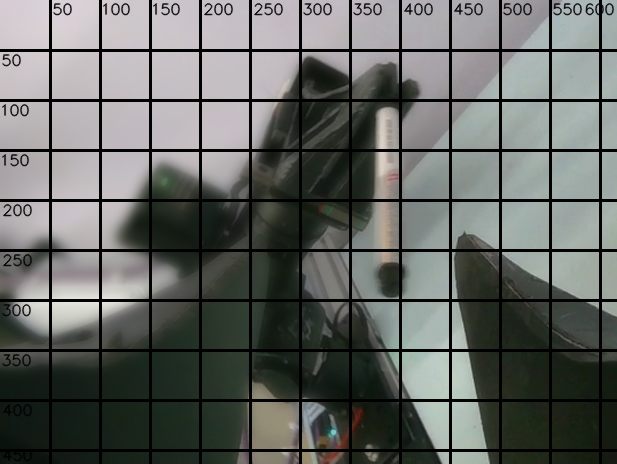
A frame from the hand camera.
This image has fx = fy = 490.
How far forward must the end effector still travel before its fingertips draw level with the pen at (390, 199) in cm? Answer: 3 centimeters forward.
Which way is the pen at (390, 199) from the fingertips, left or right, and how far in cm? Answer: Maybe 1 centimeter right.
